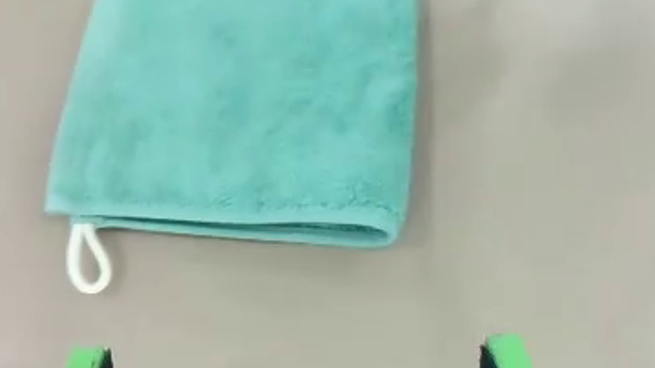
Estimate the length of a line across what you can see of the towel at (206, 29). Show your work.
True size ≈ 18.0 cm
Edge pixels: (88, 29), (415, 29)
Apparent size = 415 - 88 = 327 px
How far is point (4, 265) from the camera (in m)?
0.306
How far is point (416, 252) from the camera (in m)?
0.302
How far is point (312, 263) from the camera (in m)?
0.302
